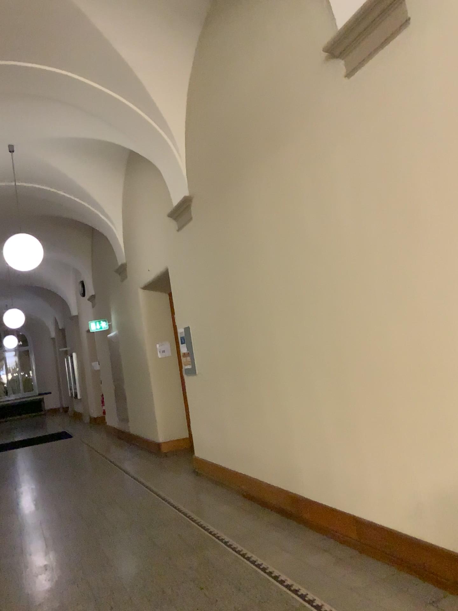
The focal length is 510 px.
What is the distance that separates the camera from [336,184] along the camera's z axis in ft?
11.0

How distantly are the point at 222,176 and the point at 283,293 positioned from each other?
150 centimetres

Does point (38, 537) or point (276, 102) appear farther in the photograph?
point (38, 537)

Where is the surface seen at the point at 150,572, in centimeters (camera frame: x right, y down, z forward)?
(-55, 193, 357)

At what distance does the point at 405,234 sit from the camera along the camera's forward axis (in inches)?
111

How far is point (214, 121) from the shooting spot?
495cm

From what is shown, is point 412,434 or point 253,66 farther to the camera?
point 253,66

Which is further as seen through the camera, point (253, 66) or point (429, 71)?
point (253, 66)

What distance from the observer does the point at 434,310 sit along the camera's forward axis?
269 cm

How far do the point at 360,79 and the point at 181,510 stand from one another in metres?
3.96

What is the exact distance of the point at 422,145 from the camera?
104 inches

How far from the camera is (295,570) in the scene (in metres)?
3.26

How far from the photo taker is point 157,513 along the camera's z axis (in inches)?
190

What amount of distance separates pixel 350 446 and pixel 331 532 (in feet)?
2.38

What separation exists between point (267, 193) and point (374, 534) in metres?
2.62

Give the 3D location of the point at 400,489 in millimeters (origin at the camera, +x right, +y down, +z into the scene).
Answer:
(1041, 1146, 3049)

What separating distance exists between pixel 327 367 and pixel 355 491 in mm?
859

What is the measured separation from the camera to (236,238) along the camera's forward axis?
474 centimetres

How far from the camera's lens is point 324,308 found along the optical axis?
3.59 m

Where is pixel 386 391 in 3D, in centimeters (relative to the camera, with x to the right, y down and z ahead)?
(97, 57, 310)

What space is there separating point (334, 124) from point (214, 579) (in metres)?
3.08

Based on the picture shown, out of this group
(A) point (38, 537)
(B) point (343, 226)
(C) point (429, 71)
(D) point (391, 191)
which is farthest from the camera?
(A) point (38, 537)

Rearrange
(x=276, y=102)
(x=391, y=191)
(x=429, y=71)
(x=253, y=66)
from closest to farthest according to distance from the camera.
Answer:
(x=429, y=71) < (x=391, y=191) < (x=276, y=102) < (x=253, y=66)
